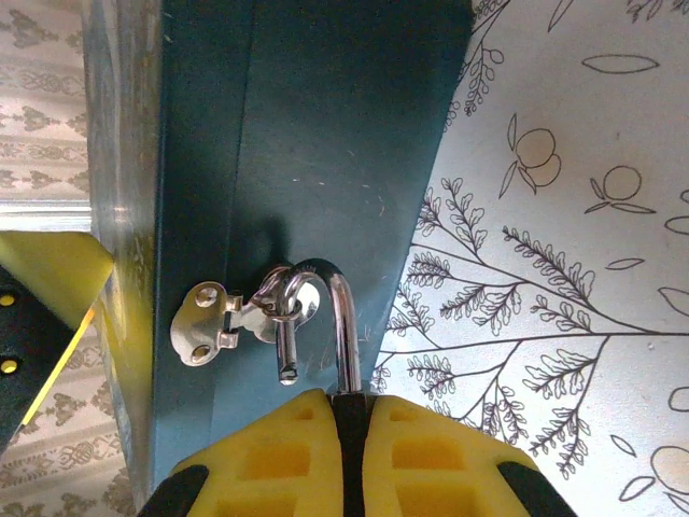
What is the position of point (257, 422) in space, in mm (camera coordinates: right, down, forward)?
(-17, 31, 78)

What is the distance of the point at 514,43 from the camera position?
9.8cm

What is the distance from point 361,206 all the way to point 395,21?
41 millimetres

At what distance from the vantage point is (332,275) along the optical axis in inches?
3.40

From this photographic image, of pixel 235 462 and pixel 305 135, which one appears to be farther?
pixel 305 135

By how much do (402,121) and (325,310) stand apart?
0.173 ft

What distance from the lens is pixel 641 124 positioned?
0.257 feet

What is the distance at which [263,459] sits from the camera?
0.229 feet

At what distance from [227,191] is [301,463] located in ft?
0.17

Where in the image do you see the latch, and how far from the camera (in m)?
[210, 329], 0.088 m

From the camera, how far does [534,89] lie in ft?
0.31

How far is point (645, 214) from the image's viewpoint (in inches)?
3.11

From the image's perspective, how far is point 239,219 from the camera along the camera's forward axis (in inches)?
3.29

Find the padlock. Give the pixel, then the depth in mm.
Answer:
(342, 324), 85 mm

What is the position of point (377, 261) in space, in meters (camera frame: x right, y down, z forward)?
(0.008, 0.001, 0.120)

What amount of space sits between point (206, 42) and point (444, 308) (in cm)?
9.0

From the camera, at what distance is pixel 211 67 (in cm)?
6.7

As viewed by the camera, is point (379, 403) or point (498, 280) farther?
point (498, 280)
